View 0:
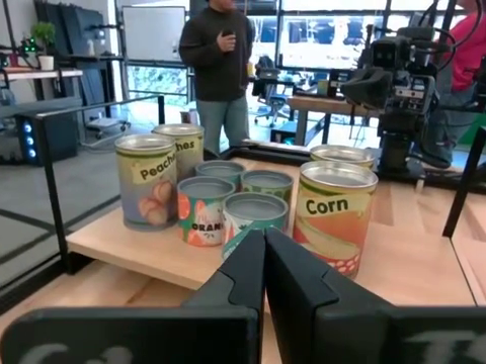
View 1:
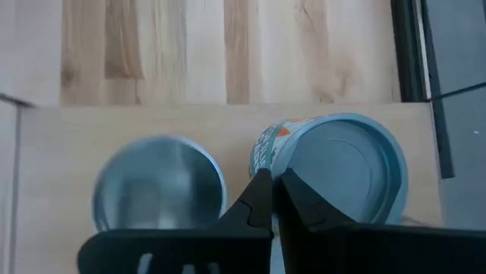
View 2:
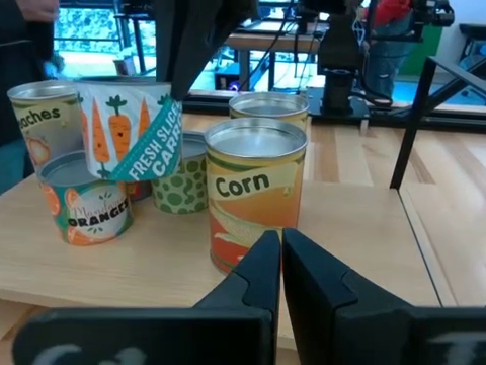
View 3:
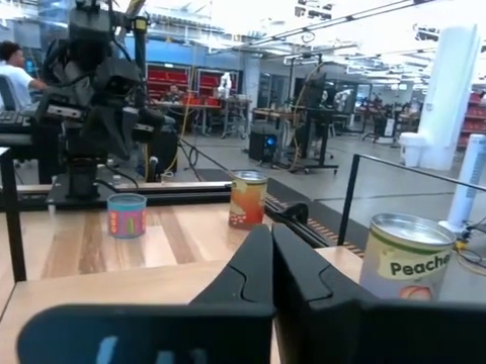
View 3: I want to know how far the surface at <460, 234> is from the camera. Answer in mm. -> 3048mm.
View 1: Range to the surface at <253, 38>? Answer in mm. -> 298mm.
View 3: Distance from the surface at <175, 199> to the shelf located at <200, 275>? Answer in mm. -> 381mm.
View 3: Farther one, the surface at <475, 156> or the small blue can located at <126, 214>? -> The surface at <475, 156>.
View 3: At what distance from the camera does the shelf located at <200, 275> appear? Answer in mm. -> 367mm.
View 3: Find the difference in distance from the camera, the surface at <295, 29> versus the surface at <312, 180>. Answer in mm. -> 866mm.
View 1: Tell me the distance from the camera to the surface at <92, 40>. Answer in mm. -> 269mm.
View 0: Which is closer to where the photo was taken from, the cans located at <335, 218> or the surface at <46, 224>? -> The cans located at <335, 218>.
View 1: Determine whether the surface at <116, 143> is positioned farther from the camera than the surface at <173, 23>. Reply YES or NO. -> NO.
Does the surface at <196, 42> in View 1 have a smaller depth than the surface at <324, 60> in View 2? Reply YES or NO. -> YES.
